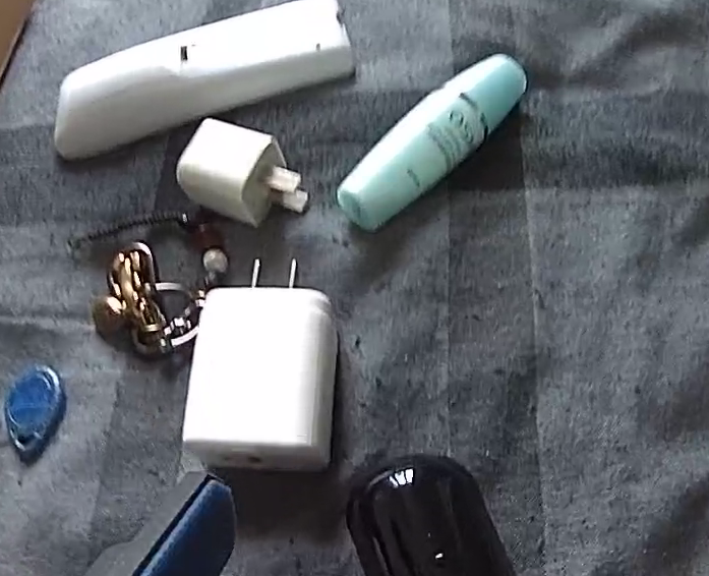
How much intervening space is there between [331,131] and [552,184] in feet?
0.280

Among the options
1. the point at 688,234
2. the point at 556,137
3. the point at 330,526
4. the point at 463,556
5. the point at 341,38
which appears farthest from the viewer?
the point at 341,38

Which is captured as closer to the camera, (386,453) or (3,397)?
(386,453)

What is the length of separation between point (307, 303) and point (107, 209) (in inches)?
4.09

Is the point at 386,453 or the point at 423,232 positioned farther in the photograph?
the point at 423,232

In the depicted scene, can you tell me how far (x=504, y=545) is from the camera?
0.151 metres

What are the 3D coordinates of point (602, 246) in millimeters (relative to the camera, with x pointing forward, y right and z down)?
(199, 83, -14)

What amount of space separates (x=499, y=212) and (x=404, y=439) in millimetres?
84

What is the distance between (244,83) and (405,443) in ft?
0.504

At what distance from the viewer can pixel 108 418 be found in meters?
0.197

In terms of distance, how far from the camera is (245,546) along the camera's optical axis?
17.3 cm

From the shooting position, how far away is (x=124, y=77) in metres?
0.242

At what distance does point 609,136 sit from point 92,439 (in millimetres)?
214

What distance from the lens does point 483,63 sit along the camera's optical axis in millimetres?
226

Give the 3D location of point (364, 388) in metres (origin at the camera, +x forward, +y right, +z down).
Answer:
(0.191, 0.003, 0.031)

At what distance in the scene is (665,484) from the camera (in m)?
0.161

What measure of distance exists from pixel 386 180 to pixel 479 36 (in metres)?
0.092

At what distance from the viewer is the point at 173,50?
0.807ft

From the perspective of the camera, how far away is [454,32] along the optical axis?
0.250 m

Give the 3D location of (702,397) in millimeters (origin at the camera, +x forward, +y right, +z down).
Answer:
(170, 106, 34)

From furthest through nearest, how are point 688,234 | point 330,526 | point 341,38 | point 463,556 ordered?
point 341,38, point 688,234, point 330,526, point 463,556

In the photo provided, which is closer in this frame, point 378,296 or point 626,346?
point 626,346

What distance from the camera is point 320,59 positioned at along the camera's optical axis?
24.3cm
